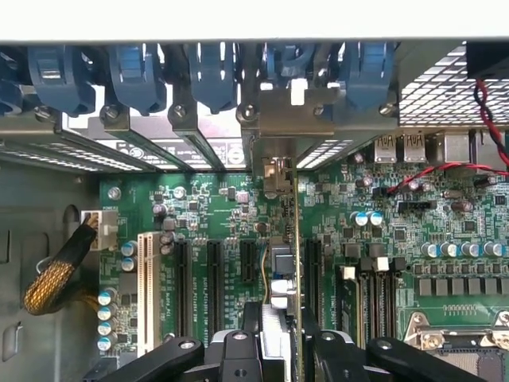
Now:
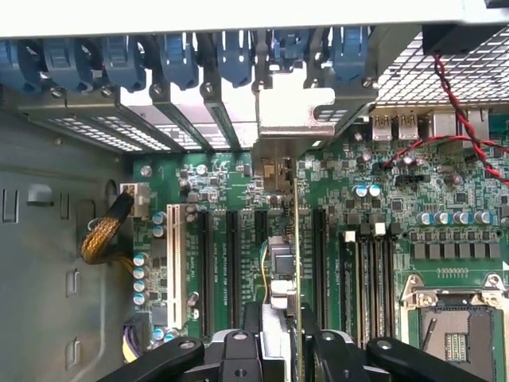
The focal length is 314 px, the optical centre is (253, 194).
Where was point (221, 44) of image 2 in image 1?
[195, 58]
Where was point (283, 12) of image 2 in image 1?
[285, 17]
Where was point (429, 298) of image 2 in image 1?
[435, 339]
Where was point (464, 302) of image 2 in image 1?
[473, 342]
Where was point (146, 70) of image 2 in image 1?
[96, 87]
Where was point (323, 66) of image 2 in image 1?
[330, 86]
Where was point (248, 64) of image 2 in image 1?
[232, 82]
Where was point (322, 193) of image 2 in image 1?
[317, 221]
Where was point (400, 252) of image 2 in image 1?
[403, 287]
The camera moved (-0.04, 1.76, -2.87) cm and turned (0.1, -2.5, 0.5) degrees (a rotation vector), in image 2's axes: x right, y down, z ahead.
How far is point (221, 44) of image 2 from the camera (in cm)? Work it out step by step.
In image 1: (195, 58)
Lens distortion: small
Corrected for the turn = (195, 58) rotated by (-0.1, 2.5, -0.5) degrees = (208, 60)
Shift in y = 60 - 44 = 16 px
Pixels from centre = 60 - 194 = -134 px
Depth = (focal length * move down - pixels from centre * move ahead) / shift = (314 * 1.76 - (-134) * (-2.87)) / 16 = (552.64 - 384.58) / 16 = 168.06 / 16 = 10.5 cm
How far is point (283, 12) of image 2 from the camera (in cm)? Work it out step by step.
In image 1: (285, 17)
Lens distortion: small
Corrected for the turn = (285, 17) rotated by (-0.1, 2.5, -0.5) degrees = (297, 16)
Shift in x = 297 - 283 = 14 px
Pixels from centre = 297 - 253 = 44 px
Depth = (focal length * move right - pixels from centre * move ahead) / shift = (314 * (-0.04) - 44 * (-2.87)) / 14 = (-12.56 - (-126.28)) / 14 = 113.72 / 14 = 8.1 cm
